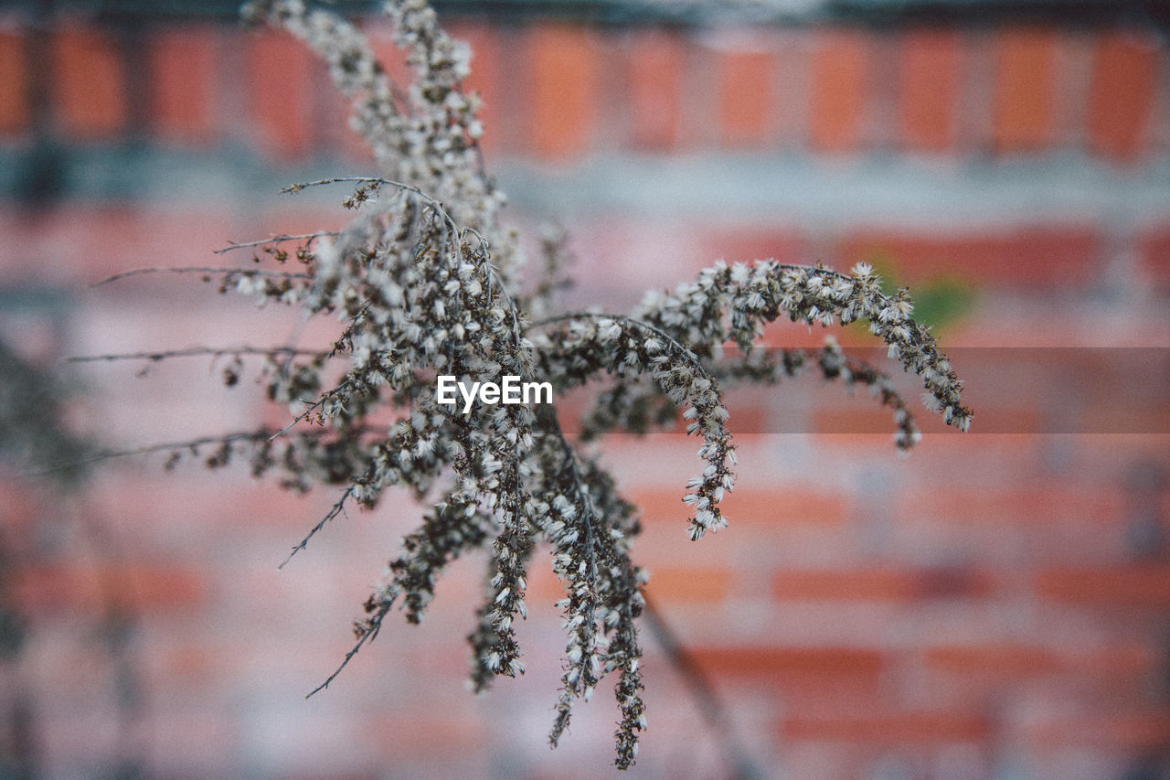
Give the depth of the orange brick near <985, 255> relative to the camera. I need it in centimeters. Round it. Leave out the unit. 62
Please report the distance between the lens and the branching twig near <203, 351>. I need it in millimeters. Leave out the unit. 327
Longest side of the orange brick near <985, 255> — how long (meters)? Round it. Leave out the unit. 0.20
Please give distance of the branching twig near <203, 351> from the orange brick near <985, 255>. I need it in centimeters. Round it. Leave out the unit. 55
